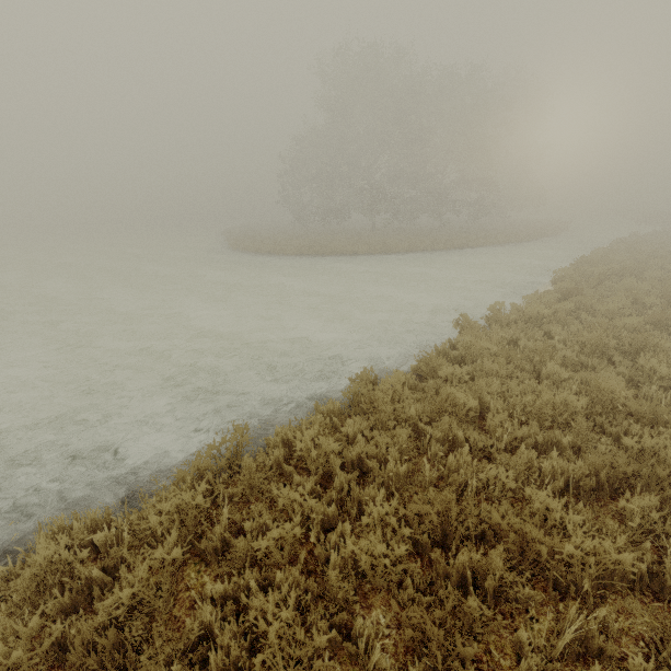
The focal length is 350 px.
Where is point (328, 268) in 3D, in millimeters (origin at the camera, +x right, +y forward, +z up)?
(-355, 19822, 3798)

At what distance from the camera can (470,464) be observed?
13.6ft

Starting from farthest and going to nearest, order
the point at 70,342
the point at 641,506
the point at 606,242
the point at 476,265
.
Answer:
the point at 606,242 → the point at 476,265 → the point at 70,342 → the point at 641,506

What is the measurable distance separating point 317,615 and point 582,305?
10753mm

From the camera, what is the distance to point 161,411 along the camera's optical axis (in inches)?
255

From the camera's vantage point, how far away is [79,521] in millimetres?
3606

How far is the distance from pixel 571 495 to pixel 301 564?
10.5 feet

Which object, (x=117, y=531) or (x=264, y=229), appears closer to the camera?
(x=117, y=531)

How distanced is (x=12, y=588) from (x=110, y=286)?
55.2ft

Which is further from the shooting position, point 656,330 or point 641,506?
point 656,330

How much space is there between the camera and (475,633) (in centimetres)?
274

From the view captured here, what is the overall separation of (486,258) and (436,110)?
17031 millimetres

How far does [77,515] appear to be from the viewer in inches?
143

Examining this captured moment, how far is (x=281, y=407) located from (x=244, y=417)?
661 millimetres

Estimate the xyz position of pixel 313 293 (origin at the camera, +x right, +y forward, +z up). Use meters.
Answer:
(-0.92, 14.88, 1.78)

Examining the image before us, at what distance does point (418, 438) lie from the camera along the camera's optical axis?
5.14 meters

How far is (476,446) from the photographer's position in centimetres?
456

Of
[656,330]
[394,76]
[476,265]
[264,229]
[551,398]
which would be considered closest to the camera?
[551,398]

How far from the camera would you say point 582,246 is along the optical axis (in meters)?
25.8

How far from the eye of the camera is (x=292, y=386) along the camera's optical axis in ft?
23.1

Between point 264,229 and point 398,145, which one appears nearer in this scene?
point 398,145
